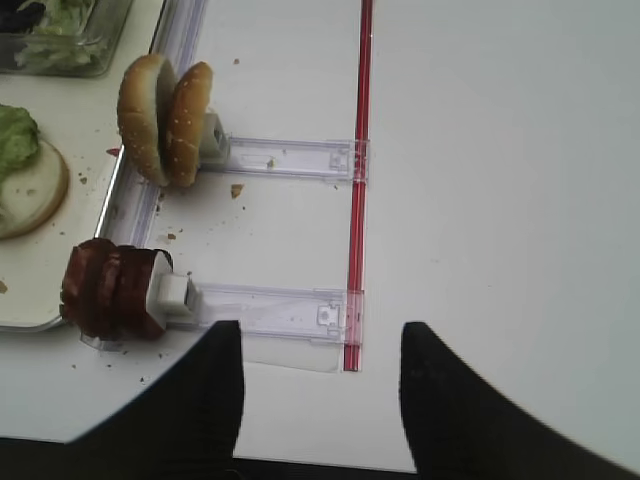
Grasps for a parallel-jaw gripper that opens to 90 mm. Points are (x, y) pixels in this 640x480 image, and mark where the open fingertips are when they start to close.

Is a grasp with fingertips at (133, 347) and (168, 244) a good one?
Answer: Yes

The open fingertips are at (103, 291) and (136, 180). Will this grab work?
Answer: No

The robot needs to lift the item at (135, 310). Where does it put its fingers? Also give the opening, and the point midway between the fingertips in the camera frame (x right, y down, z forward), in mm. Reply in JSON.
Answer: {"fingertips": [[109, 349], [147, 238]], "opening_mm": 74, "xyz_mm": [-123, 42, 311]}

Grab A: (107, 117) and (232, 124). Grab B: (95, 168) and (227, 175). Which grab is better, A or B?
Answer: A

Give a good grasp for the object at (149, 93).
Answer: [[113, 101], [234, 120]]

